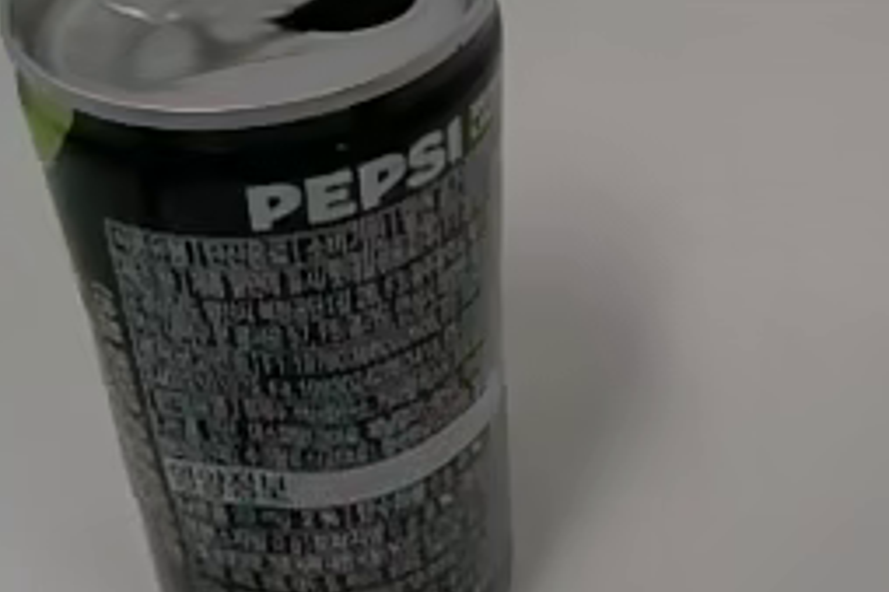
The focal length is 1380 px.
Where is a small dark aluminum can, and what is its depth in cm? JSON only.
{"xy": [278, 278], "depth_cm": 13.9}
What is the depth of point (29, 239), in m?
0.282
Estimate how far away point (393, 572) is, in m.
0.173
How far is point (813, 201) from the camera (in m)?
0.274
